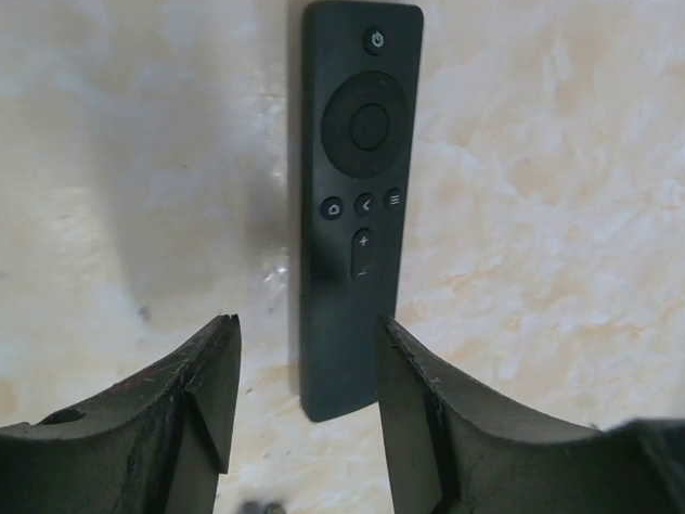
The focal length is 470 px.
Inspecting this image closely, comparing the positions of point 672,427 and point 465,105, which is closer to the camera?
point 672,427

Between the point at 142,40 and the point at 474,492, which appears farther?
the point at 142,40

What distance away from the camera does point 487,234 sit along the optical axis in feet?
0.658

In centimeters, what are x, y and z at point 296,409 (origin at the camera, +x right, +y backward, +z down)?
(-2.0, -20.1, 6.6)

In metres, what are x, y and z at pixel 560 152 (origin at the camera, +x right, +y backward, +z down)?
(0.090, -0.197, -0.043)

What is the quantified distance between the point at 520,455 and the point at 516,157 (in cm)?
16.1

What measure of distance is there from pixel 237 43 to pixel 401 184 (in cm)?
6.8

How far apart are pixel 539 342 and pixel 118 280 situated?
20.0 centimetres

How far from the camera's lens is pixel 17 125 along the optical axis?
0.122 m

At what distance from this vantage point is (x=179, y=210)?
0.486 ft

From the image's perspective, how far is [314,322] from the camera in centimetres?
17.2

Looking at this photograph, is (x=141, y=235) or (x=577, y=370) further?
(x=577, y=370)

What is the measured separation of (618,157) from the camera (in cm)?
21.1

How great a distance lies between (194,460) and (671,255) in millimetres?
262

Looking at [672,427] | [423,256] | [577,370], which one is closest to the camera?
[672,427]

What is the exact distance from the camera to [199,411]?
99 mm

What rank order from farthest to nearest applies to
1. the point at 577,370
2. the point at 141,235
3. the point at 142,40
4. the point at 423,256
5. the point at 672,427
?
1. the point at 577,370
2. the point at 423,256
3. the point at 141,235
4. the point at 142,40
5. the point at 672,427

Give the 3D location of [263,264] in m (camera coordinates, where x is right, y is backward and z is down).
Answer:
(-0.028, -0.167, 0.003)

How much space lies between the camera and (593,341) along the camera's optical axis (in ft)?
0.850

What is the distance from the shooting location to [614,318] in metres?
0.258

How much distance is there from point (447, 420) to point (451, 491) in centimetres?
1.0

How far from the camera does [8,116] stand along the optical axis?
0.121 meters

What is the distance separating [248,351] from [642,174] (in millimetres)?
193
